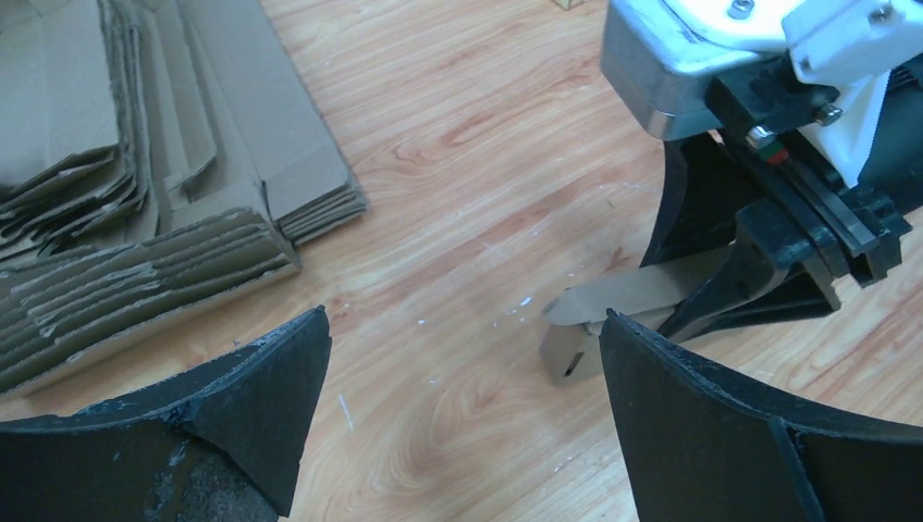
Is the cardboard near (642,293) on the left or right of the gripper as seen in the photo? right
